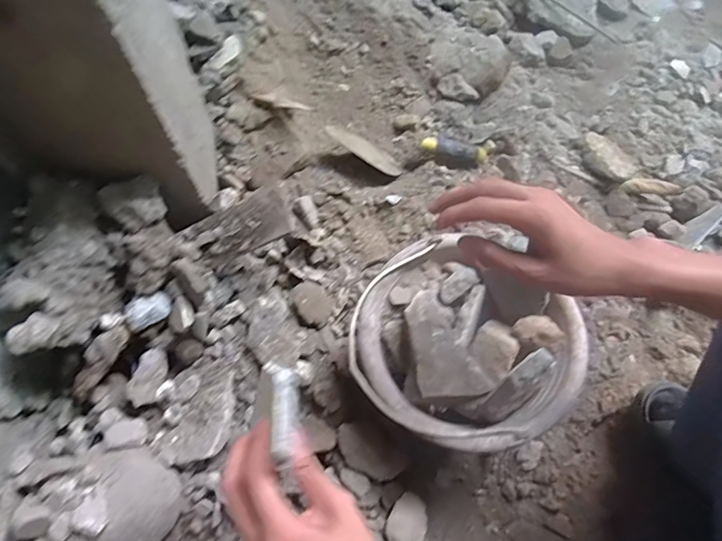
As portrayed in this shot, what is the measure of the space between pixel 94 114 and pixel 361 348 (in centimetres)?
34.8

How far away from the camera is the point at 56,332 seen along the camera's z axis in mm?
454

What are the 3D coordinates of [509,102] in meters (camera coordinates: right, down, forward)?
(0.249, -0.282, 0.785)

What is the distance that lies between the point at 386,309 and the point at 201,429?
25.5 cm

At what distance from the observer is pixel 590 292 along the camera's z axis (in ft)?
1.158

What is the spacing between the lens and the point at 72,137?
467 millimetres

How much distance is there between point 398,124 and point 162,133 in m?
0.399

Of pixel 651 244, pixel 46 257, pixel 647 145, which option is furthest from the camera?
pixel 647 145

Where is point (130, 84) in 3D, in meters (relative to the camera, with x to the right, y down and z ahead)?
(-0.203, -0.164, 0.413)

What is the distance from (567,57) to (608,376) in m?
0.604

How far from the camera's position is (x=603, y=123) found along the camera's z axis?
845 mm

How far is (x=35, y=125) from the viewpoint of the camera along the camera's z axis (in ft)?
1.476

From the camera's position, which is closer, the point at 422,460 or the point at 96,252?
the point at 96,252

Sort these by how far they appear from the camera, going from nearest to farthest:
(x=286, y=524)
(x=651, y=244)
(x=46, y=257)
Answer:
(x=286, y=524), (x=651, y=244), (x=46, y=257)

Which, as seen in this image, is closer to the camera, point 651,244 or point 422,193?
point 651,244

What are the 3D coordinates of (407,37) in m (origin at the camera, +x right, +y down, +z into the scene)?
(0.078, -0.393, 0.791)

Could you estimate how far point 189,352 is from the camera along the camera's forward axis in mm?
576

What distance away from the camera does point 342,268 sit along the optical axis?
676mm

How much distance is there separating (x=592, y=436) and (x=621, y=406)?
2.29 inches

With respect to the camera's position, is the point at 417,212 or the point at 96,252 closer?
the point at 96,252

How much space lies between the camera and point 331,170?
2.301 ft

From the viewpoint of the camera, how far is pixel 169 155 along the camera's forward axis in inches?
19.90

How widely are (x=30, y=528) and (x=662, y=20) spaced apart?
1.244 m
